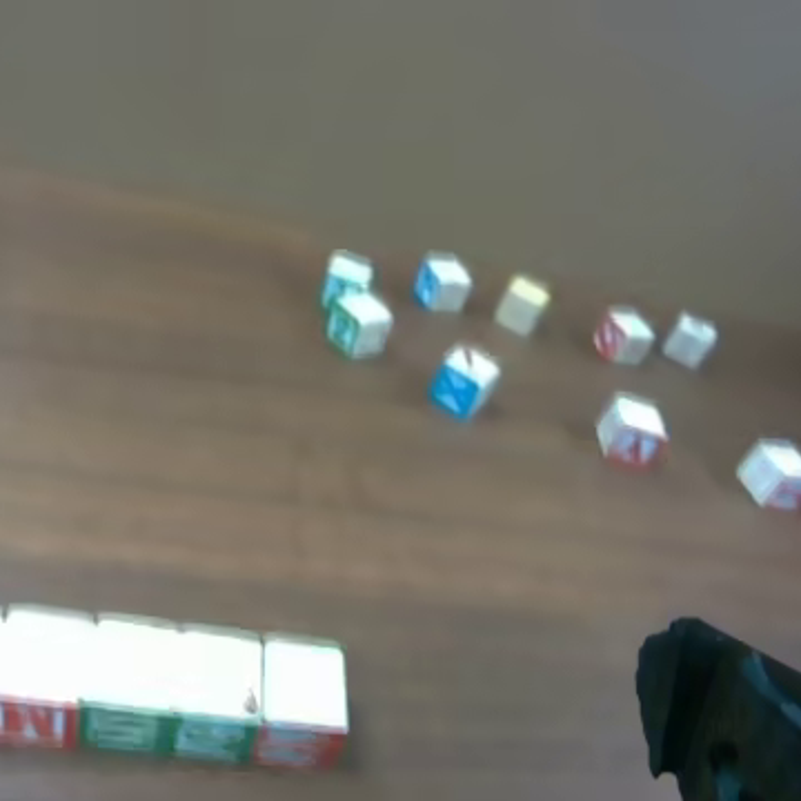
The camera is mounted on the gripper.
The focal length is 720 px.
[request] How far left/right must the TCP travel to sit in line with the blue-marked cube at x=468, y=377?
[a] 4 inches to the left
[b] 4 inches to the right
[reply] b
[request] Find the depth of the animal-marked cube at x=303, y=733.
[a] 17 inches
[b] 10 inches
[reply] b
[request] How much should the claw move across and up or down to aim at the animal-marked cube at x=303, y=733?
[a] 0 inches to the left, 5 inches up
[b] 0 inches to the left, 5 inches down
[reply] b
[request] What is the projected distance from the fingertips to the blue-marked cube at x=468, y=377 along the approach direction?
[a] 13 inches
[b] 7 inches
[reply] a
